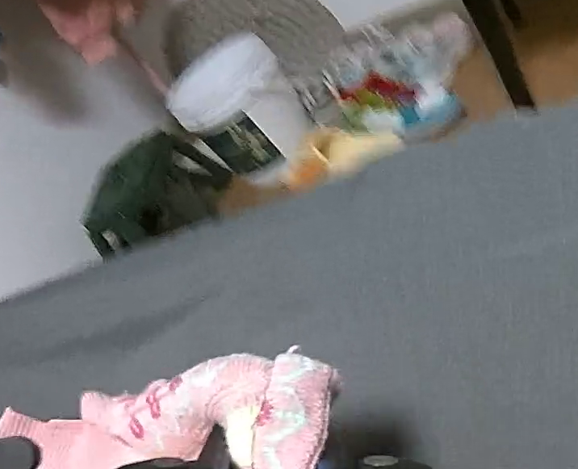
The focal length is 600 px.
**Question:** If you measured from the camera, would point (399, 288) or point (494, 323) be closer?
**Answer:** point (494, 323)

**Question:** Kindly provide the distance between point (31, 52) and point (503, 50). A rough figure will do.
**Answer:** 109 centimeters

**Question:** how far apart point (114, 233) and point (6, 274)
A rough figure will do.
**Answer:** 26 centimeters

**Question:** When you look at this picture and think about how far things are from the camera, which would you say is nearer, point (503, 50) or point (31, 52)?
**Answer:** point (503, 50)

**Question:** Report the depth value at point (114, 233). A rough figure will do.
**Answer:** 125 centimeters

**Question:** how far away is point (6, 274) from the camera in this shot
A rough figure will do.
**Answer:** 120 centimeters

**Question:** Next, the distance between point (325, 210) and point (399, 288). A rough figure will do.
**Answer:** 7 centimeters

